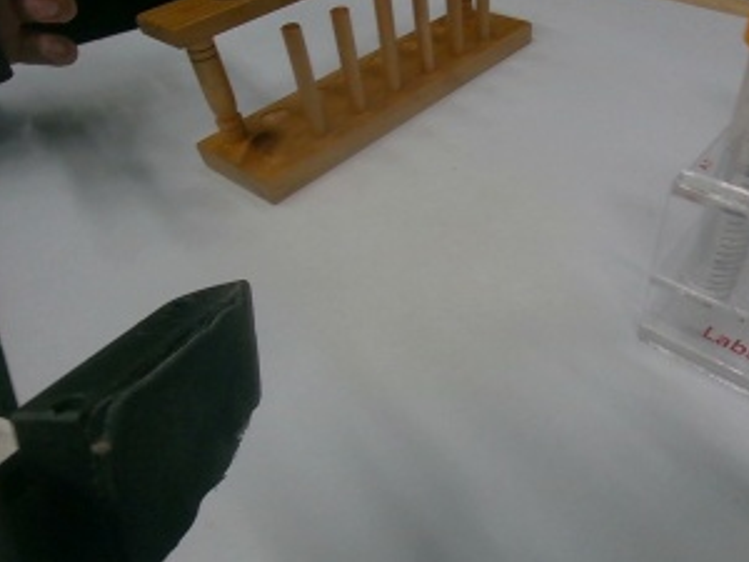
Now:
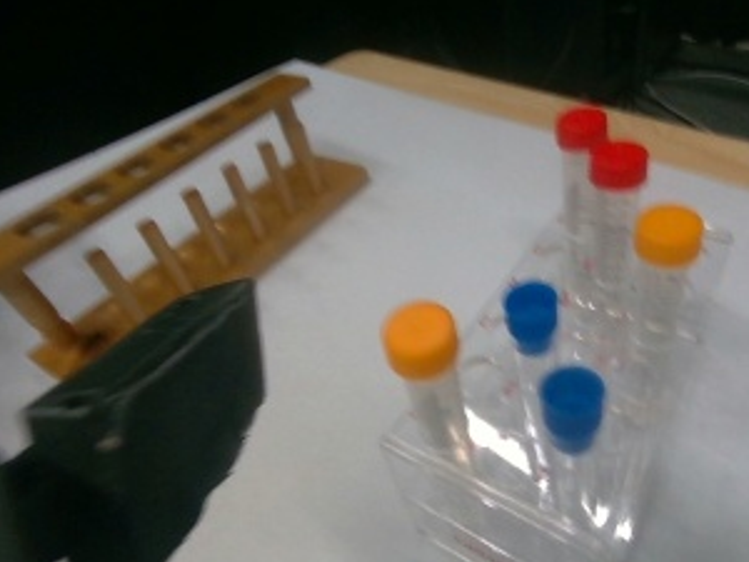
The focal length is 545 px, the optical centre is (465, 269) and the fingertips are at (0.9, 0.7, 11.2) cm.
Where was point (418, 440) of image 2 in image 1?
[735, 170]
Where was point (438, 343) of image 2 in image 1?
out of view
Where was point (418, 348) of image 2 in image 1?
out of view
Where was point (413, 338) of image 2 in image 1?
out of view
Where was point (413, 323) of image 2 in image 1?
out of view
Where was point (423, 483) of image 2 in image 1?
[690, 241]
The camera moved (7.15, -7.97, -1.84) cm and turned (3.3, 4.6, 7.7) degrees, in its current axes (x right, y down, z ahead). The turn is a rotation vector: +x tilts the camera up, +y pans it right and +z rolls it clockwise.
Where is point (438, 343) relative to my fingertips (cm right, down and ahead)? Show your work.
Match in image 1: out of view, so can't triangulate
Depth ≈ 14.6 cm
Right of the camera = (x − centre x) × depth / focal length = (438 − 465) × 14.6 / 545 = -0.7 cm
Down from the camera = (y − centre y) × depth / focal length = (343 − 269) × 14.6 / 545 = 2.0 cm
From the fingertips = (right, down, depth) − fingertips = (-0.7, 2.0, 14.6) − (0.9, 0.7, 11.2) = (-1.6, 1.3, 3.4) cm
Would closing now pinch that exact spot? no
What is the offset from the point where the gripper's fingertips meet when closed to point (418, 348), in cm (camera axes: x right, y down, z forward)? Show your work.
Match in image 1: out of view, so can't triangulate
Depth ≈ 14.6 cm
Right of the camera = (x − centre x) × depth / focal length = (418 − 465) × 14.6 / 545 = -1.3 cm
Down from the camera = (y − centre y) × depth / focal length = (348 − 269) × 14.6 / 545 = 2.1 cm
From the fingertips = (right, down, depth) − fingertips = (-1.3, 2.1, 14.6) − (0.9, 0.7, 11.2) = (-2.2, 1.4, 3.4) cm
Would closing now pinch that exact spot? no
